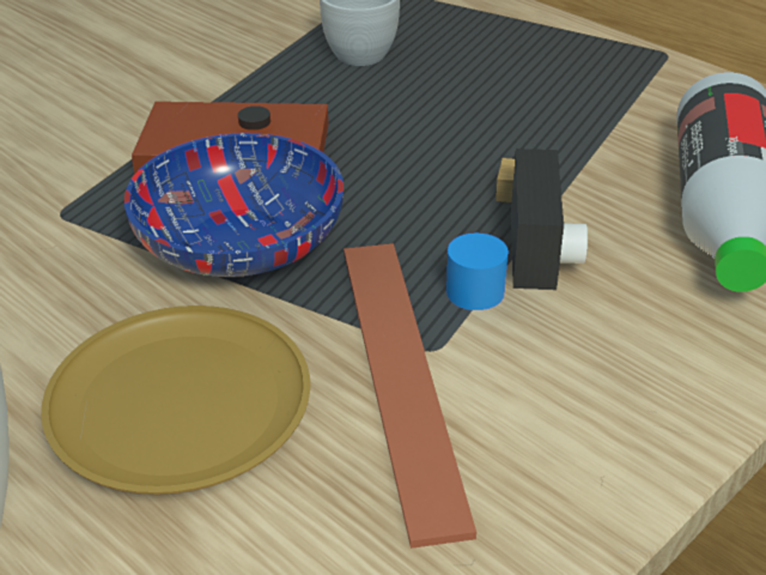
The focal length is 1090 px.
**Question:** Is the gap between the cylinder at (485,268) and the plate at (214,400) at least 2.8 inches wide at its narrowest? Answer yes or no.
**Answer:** Yes

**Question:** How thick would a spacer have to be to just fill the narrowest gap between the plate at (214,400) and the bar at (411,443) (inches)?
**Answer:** 1.4

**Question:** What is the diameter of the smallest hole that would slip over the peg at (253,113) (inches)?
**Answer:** 0.9

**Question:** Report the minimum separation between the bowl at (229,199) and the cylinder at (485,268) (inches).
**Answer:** 2.8

